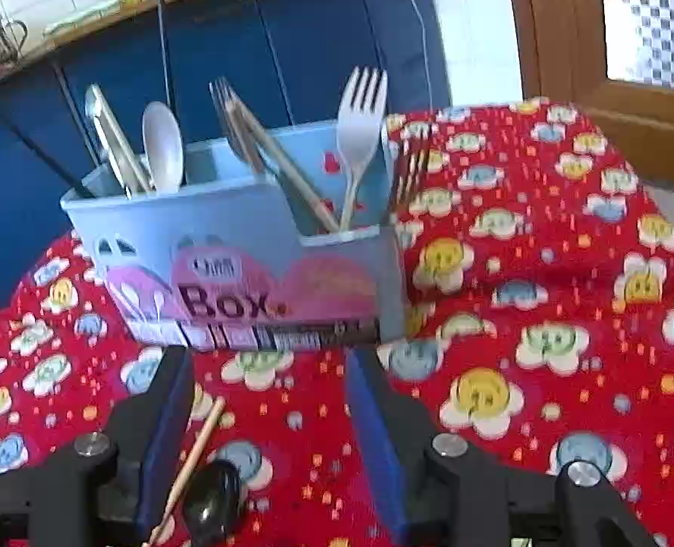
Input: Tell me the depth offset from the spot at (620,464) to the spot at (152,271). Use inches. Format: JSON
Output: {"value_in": 3.4}
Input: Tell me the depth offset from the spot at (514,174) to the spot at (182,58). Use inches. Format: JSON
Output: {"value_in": 17.3}
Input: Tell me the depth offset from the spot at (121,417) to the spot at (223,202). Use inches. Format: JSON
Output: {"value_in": 5.0}
